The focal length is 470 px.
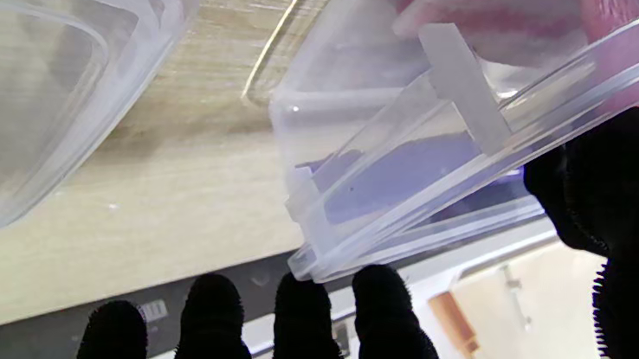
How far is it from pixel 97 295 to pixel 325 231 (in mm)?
374

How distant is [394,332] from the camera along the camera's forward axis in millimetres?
106

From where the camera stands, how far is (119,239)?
287mm

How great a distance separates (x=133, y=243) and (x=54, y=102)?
7.51 inches

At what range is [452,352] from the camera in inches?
26.24

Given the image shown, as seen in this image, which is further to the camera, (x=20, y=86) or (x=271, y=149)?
(x=271, y=149)

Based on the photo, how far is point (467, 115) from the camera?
7.2 centimetres

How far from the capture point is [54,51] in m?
0.116

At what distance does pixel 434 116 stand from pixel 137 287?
42.3 cm

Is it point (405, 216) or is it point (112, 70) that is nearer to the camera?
point (405, 216)

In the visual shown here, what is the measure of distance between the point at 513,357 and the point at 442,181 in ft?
2.390

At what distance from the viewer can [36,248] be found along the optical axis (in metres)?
0.251

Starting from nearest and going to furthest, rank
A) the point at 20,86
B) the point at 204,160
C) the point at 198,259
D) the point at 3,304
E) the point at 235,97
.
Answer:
the point at 20,86
the point at 235,97
the point at 204,160
the point at 3,304
the point at 198,259

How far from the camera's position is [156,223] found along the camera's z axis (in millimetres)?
286

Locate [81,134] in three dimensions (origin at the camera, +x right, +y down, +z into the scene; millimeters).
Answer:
(-78, -15, 156)

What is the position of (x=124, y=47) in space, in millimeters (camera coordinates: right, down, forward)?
(-51, -34, 123)

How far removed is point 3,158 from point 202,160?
0.079 m

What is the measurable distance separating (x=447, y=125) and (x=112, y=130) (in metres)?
0.127

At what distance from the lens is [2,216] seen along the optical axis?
0.198m

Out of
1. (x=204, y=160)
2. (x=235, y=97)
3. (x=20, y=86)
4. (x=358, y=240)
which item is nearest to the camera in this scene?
(x=358, y=240)

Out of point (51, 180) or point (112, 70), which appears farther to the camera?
point (51, 180)

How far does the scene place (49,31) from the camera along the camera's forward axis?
109mm

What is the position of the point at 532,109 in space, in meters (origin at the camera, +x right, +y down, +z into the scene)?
(0.030, -0.010, 0.065)
